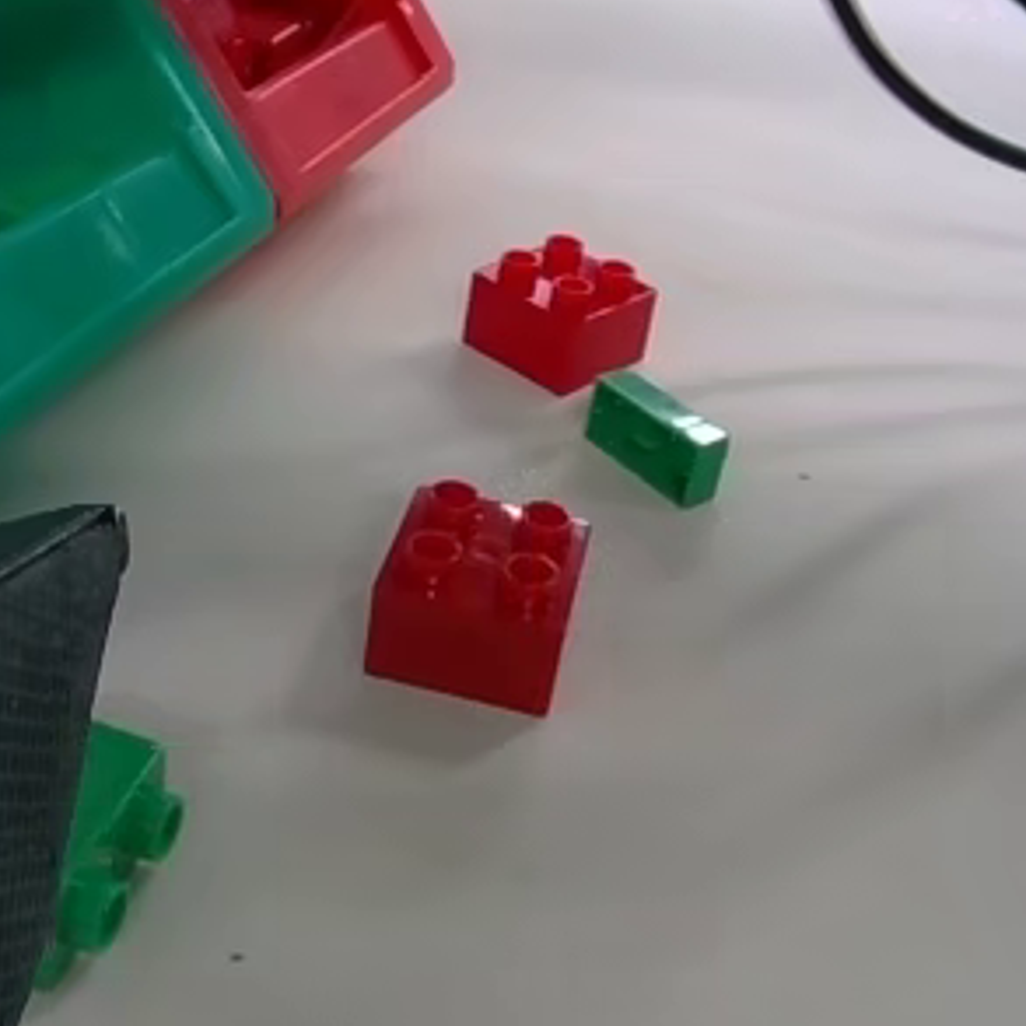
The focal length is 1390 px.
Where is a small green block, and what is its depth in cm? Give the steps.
Pixel: (656, 435)
Endpoints: (594, 397), (720, 479)
Span in the image = √((720 - 594)² + (479 - 397)²) = 150 px
Physical span ≈ 3.2 cm
Distance from the camera = focal length · physical span / span in the image = 1390 · 3.2 / 150 = 29.7 cm
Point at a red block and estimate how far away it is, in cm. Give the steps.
Pixel: (477, 583)
Endpoints: (382, 570), (569, 615)
Span in the image = √((569 - 382)² + (615 - 570)²) = 192 px
Physical span ≈ 3.0 cm
Distance from the camera = focal length · physical span / span in the image = 1390 · 3.0 / 192 = 21.7 cm
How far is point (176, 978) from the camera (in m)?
0.17
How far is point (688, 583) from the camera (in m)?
0.26
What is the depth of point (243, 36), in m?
0.33
